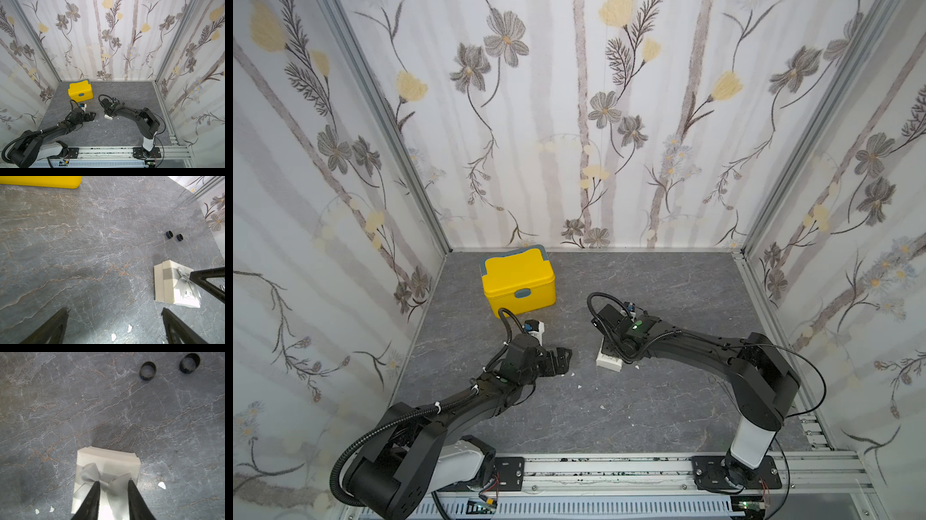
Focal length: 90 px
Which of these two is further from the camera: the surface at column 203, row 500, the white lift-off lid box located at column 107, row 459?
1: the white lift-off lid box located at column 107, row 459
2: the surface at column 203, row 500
2
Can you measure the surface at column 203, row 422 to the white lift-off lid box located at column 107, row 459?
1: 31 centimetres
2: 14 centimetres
2
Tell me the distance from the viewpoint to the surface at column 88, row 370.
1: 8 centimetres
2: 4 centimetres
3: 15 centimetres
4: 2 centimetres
3
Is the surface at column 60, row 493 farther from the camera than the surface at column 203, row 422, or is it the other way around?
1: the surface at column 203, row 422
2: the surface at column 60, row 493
2
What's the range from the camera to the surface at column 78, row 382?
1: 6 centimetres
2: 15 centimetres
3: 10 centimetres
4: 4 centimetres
2
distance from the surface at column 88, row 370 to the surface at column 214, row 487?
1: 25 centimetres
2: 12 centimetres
1
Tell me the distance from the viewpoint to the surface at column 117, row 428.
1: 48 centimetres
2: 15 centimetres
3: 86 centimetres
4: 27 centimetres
2
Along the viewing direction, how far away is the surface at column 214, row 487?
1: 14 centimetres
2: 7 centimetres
1
